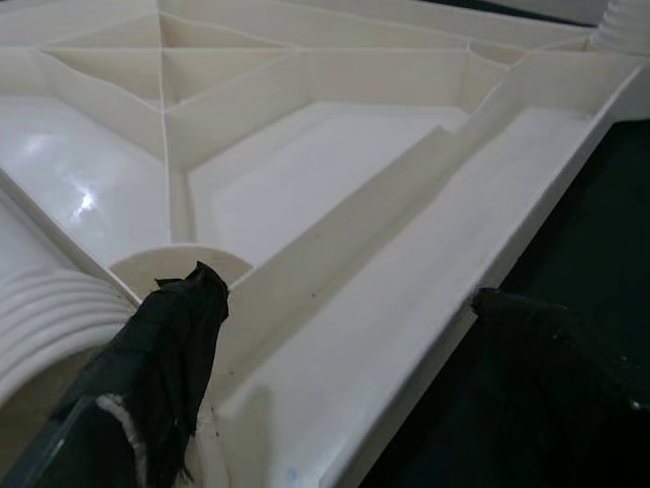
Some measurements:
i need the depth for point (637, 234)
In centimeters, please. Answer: 16 cm
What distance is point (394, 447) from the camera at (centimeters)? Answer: 11 cm
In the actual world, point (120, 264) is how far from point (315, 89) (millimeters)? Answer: 178 mm
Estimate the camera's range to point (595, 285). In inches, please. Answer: 6 in
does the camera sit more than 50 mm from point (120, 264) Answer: yes
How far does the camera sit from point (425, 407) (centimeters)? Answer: 12 cm
